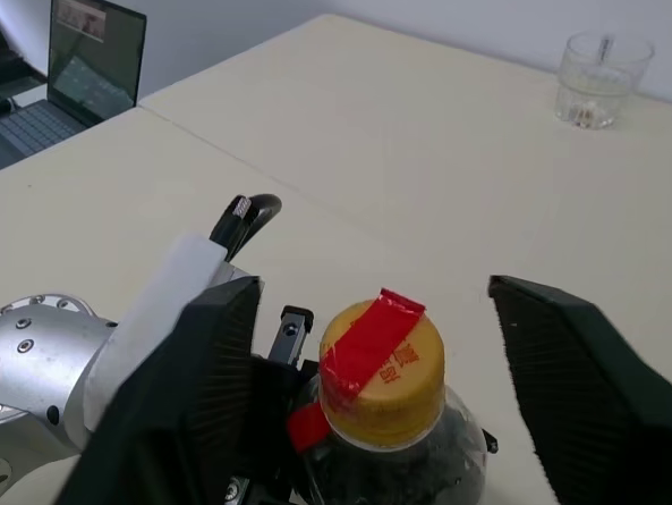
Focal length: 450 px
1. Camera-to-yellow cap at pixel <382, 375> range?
Roughly 10.2 centimetres.
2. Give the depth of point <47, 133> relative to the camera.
Roughly 77.7 centimetres.
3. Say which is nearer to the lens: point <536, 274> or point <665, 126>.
Point <536, 274>.
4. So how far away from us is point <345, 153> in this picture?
Roughly 49.4 centimetres.
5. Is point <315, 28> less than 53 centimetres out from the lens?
No.
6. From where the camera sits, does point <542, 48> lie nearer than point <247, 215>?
No.
